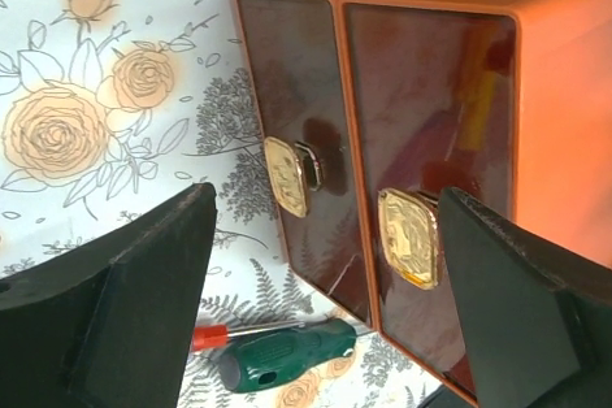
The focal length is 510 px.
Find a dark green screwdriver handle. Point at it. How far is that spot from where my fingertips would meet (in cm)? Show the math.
Where the fingertips would meet: pixel (325, 196), depth ~ 14.9 cm
Dark green screwdriver handle: pixel (267, 360), depth ~ 27.3 cm
Ahead = object depth - fingertip depth = 27.3 - 14.9 = 12.4 cm
Right of the fingertips ~ -3.3 cm
Down from the fingertips ~ 10.4 cm
Straight-line distance = sqrt(ahead**2 + right**2 + down**2) = sqrt(12.4**2 + (-3.3)**2 + 10.4**2) = 16.5 cm
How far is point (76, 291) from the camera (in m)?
0.072
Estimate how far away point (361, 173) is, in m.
0.207
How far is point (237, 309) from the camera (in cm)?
28.7
